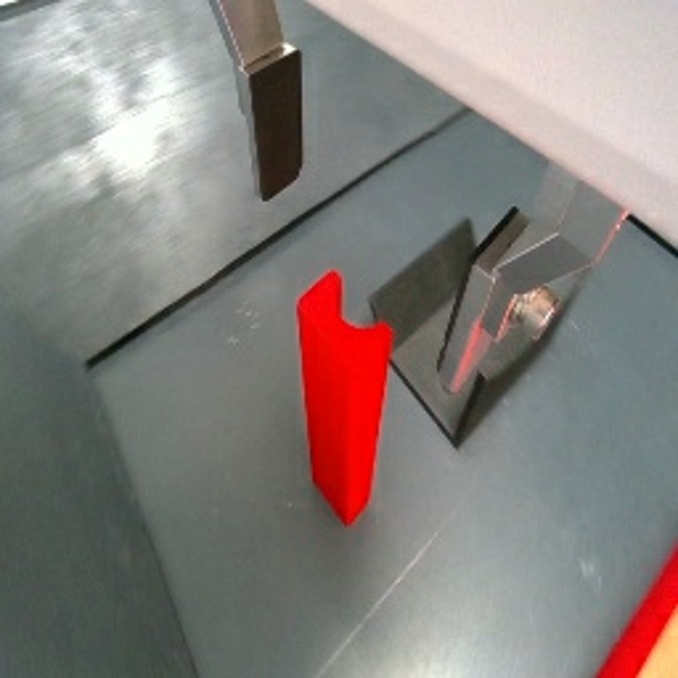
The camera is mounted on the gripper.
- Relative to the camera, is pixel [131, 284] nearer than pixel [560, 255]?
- no
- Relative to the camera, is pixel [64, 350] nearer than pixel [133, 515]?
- no
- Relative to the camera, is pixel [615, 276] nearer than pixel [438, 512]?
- no
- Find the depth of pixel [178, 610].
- 0.264 m
